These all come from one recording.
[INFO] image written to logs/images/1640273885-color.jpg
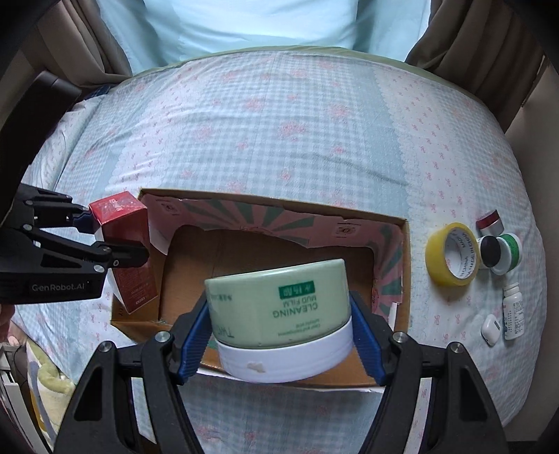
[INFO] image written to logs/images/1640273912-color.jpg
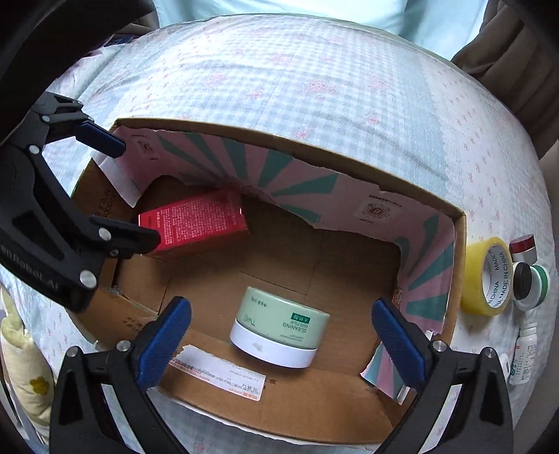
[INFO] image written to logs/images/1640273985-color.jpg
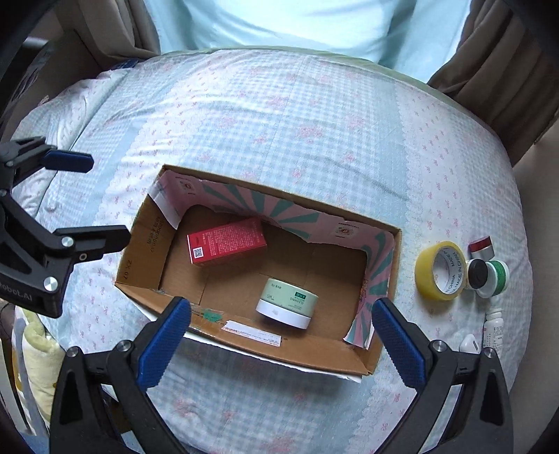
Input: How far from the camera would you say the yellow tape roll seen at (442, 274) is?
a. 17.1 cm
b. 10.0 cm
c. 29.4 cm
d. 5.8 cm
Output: c. 29.4 cm
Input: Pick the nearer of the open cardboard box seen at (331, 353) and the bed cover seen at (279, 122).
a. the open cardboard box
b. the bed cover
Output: a. the open cardboard box
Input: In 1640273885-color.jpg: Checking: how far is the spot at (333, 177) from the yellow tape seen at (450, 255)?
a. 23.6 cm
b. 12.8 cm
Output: a. 23.6 cm
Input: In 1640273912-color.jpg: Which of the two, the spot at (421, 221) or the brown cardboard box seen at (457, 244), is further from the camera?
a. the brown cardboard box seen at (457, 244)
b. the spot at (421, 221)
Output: b. the spot at (421, 221)
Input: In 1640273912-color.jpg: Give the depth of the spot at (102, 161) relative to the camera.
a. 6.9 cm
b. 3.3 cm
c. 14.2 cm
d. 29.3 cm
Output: c. 14.2 cm
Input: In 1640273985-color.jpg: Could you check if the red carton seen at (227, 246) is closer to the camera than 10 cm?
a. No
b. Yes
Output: a. No
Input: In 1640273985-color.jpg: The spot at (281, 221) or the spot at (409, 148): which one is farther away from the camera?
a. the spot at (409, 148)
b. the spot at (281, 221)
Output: a. the spot at (409, 148)
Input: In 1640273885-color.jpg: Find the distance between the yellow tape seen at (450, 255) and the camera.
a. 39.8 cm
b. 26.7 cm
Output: b. 26.7 cm
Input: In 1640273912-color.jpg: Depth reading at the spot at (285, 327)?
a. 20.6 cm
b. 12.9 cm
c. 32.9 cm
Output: b. 12.9 cm
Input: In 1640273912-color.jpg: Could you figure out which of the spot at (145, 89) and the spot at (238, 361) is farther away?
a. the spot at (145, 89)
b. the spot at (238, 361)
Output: a. the spot at (145, 89)
